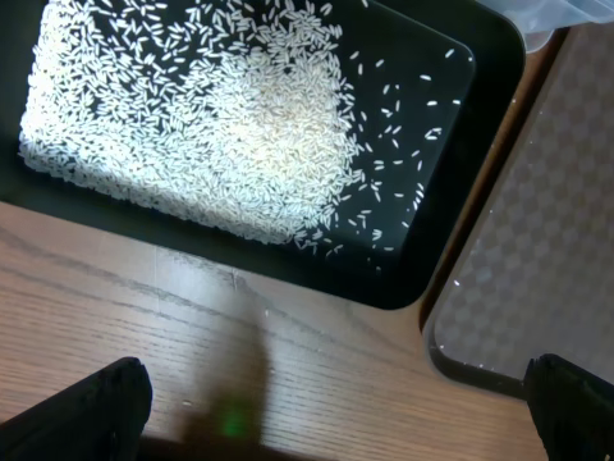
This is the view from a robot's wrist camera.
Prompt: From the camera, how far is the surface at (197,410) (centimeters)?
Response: 32.4 cm.

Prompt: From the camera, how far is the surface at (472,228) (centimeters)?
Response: 29.9 cm.

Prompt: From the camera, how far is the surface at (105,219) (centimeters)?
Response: 25.6 cm.

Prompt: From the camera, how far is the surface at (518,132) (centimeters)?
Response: 28.3 cm.

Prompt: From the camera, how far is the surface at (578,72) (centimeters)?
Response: 27.3 cm.

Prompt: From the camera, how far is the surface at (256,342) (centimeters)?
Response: 31.1 cm.

